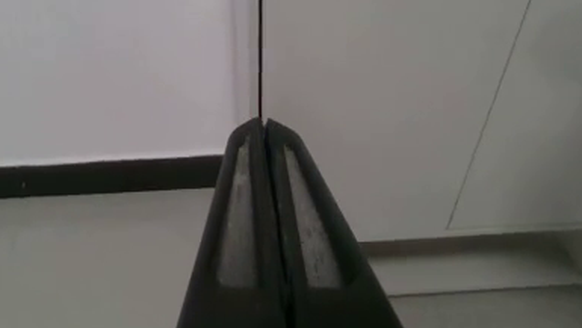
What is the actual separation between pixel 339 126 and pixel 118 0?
33.6 cm

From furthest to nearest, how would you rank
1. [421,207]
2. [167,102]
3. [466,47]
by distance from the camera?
[167,102], [421,207], [466,47]

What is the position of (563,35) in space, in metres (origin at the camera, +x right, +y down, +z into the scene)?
(0.229, -0.110, 0.454)

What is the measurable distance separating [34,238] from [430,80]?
23.24 inches

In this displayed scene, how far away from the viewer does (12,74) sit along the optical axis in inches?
24.83

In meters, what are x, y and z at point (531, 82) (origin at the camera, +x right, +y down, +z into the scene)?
(0.215, -0.075, 0.480)

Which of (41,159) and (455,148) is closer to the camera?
(455,148)

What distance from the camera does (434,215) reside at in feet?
1.92

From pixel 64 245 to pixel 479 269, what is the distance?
591mm

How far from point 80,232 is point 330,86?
0.47m

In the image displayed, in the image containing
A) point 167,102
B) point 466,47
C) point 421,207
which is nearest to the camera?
point 466,47

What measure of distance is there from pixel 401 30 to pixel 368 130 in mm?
102

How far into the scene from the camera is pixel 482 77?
46.8 centimetres

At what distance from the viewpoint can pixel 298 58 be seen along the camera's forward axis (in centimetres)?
41.8

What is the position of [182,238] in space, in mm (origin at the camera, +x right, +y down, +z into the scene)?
(-163, 109, 723)

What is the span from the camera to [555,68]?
0.47 metres

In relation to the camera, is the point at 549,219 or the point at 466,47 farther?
the point at 549,219

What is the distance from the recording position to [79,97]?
671mm

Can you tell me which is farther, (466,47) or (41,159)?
(41,159)

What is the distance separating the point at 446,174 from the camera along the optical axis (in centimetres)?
54.4

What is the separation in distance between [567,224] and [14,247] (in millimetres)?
736

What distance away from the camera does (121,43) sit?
0.63 m

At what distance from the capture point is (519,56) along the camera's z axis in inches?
18.08
